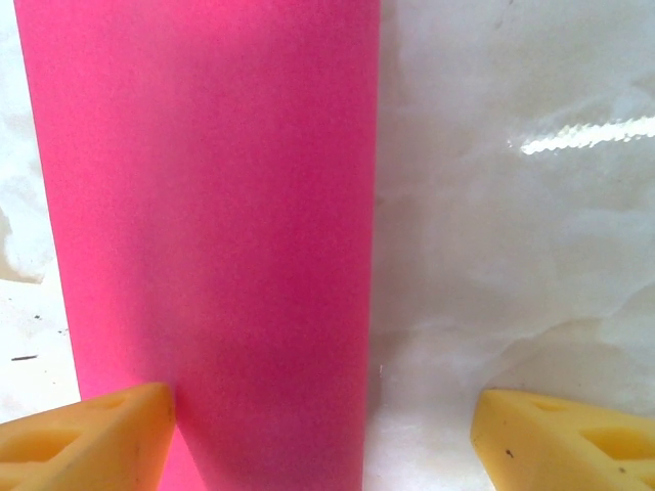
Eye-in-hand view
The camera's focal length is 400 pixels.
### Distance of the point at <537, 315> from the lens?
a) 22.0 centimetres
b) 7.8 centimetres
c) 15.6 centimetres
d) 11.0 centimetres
b)

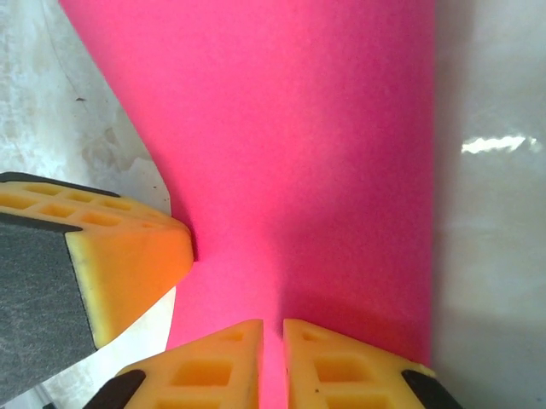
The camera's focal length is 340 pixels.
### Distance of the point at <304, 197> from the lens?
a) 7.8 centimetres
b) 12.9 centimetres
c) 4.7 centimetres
a)

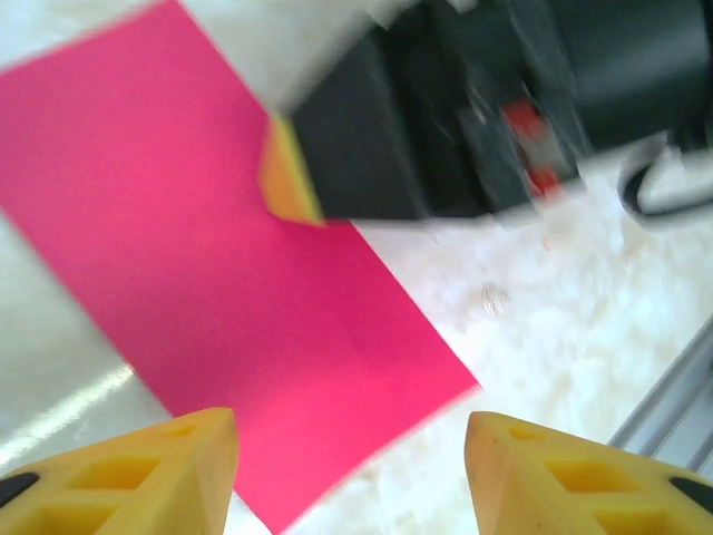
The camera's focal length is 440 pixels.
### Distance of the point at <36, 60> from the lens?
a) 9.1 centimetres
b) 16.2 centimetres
b)

